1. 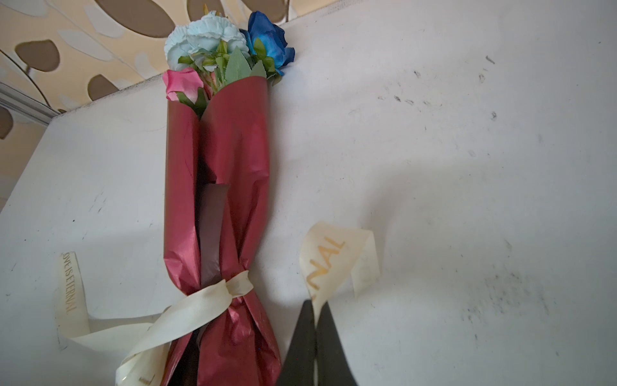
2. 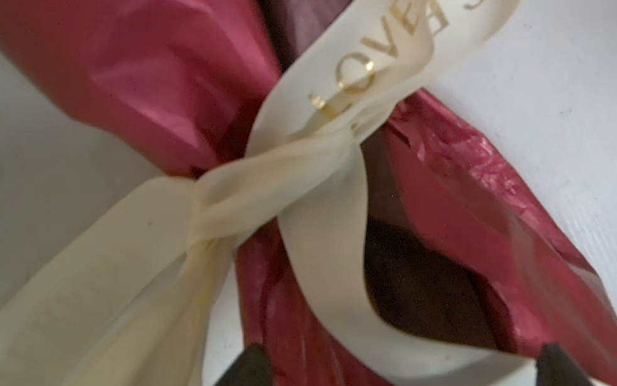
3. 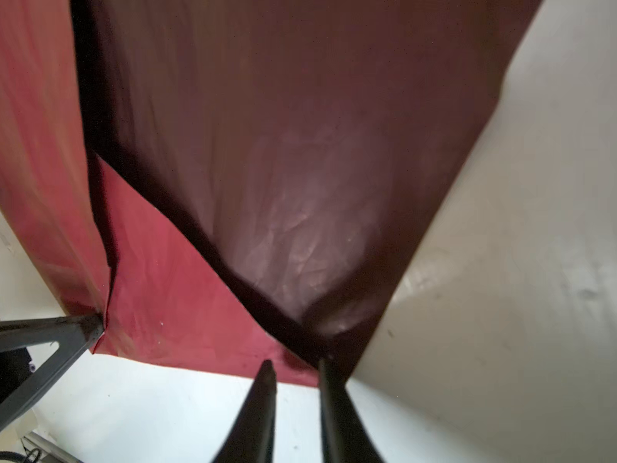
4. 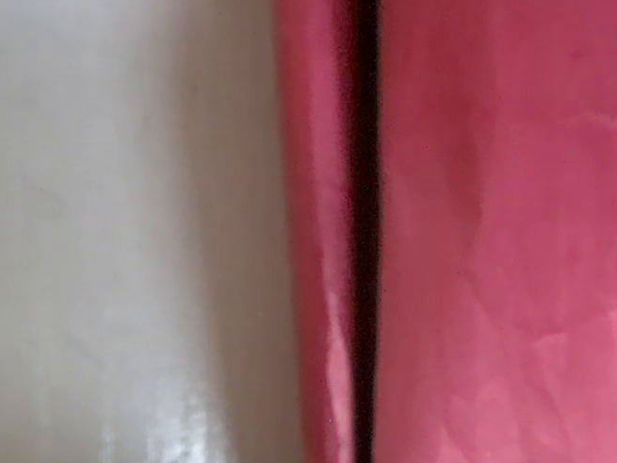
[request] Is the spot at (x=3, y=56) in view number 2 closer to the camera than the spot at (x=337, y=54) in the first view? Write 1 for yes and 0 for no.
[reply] 1
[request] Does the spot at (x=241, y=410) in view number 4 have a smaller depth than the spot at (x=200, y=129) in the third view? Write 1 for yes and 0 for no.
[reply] 1
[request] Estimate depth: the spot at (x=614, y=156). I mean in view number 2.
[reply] 6.4 inches
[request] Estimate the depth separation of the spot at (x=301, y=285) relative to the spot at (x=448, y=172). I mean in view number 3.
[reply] 1.2 inches
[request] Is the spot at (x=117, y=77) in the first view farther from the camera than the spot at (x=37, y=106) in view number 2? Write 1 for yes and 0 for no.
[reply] 1
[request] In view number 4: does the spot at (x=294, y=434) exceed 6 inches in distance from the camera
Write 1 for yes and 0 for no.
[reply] 0
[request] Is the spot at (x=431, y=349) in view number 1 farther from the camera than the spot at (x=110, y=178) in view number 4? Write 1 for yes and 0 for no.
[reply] 1
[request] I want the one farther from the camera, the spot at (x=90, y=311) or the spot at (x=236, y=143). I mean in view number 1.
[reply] the spot at (x=90, y=311)
